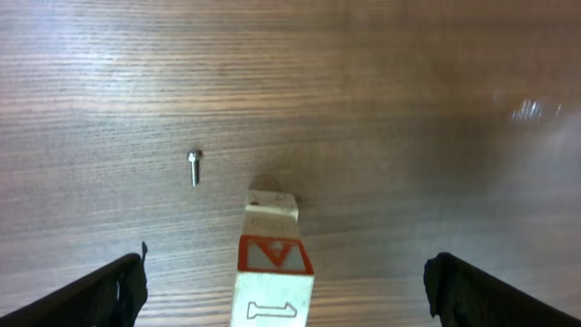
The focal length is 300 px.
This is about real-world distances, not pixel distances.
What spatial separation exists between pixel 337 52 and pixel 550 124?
164mm

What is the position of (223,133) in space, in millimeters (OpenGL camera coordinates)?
(-42, 20, -185)

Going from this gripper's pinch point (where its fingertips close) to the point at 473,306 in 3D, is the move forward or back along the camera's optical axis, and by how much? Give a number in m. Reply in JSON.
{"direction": "back", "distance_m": 0.020}

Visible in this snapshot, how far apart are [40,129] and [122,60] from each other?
65 mm

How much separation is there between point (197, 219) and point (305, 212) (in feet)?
0.238

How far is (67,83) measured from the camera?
0.555ft

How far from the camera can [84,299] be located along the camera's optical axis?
2.68 inches

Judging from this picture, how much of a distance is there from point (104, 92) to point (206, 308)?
6.27 inches

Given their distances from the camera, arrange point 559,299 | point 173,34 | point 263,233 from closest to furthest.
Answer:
point 263,233, point 173,34, point 559,299

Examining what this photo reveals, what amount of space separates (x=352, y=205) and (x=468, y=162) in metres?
0.088

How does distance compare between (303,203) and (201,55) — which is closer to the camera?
(201,55)

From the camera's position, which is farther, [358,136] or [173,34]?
[358,136]

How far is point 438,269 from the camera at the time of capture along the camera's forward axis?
9.2cm

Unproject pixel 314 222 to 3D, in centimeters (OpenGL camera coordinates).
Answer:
(1.6, -4.0, -20.5)

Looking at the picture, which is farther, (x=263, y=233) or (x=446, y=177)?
(x=446, y=177)

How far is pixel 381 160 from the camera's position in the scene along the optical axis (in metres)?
0.200

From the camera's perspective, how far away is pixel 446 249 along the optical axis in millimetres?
222

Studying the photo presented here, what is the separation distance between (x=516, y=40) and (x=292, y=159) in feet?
0.544

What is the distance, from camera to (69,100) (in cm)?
17.1

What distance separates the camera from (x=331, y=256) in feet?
0.697

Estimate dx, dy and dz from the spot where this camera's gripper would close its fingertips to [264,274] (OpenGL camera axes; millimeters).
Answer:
(-9, -8, -15)

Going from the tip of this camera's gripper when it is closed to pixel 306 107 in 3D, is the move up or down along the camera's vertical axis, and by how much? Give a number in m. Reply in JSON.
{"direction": "up", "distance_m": 0.070}

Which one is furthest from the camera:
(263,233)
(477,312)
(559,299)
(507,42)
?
(559,299)

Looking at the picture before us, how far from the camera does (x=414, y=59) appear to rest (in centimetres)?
18.7

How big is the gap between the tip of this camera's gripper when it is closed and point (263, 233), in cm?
4.9

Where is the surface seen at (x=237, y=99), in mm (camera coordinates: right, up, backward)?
(-33, 40, -182)

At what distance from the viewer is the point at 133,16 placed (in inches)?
6.51
